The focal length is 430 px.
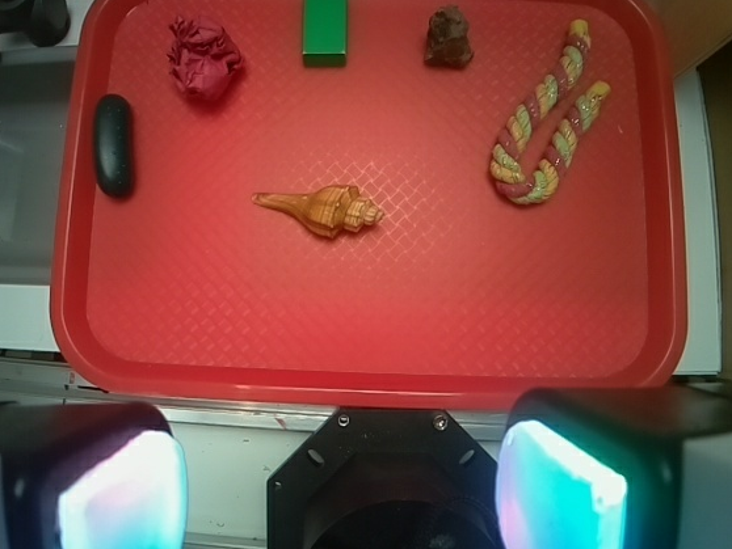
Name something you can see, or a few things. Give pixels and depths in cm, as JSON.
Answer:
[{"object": "shell", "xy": [322, 208], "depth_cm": 26.8}]

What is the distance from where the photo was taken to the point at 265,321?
28.4cm

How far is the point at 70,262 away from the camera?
271mm

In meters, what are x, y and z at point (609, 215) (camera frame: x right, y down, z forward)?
(0.167, -0.040, 0.303)

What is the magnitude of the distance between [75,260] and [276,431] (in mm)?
179

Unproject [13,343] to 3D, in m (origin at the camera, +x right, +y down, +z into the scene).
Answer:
(-0.252, 0.050, 0.278)

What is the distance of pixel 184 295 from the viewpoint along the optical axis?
0.928ft

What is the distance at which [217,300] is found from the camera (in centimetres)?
28.4

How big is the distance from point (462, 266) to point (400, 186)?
0.068 meters

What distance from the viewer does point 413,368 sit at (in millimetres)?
288

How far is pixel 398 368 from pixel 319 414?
6.0cm

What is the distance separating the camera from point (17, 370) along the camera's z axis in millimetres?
276

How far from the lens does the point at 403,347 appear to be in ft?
0.946

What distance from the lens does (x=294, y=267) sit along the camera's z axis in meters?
0.288

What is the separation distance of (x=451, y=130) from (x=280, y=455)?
0.816 ft
